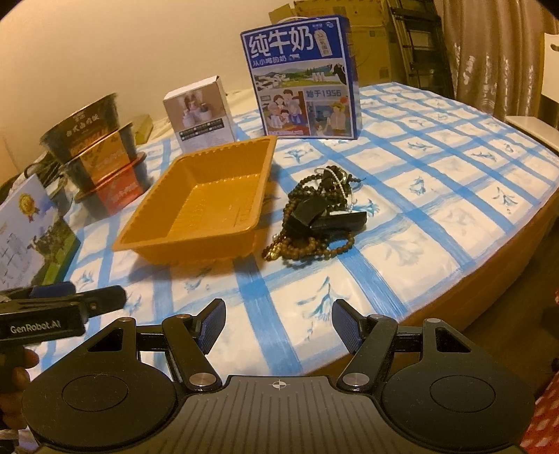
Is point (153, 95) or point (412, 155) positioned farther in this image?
point (153, 95)

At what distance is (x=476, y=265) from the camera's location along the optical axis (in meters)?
0.242

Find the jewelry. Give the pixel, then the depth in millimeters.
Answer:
(302,251), 297 millimeters

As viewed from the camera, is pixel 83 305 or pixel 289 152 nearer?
pixel 83 305

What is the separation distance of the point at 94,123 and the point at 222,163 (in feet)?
1.007

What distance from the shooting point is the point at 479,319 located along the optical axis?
1.990 ft

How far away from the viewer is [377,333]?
0.259 feet

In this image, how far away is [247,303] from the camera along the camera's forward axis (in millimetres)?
278

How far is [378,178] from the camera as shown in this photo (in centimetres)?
40.0

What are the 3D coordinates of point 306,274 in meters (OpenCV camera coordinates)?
(0.030, 0.037, 0.291)

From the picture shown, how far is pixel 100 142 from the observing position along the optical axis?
17.03 inches

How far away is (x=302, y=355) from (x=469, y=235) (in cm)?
25.6

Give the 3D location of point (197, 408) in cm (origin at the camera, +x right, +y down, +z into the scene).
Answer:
(-1.7, 3.6, 4.6)

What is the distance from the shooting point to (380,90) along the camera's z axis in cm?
82.2

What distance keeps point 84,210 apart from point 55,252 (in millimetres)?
267

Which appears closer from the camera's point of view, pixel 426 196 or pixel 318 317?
pixel 318 317

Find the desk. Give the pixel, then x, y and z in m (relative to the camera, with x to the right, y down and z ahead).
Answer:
[436,195], at (0.239, -0.070, 0.340)

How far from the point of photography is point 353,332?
9.8cm

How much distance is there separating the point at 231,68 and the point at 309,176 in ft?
3.657

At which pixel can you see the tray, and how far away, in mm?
[195, 205], 457 mm
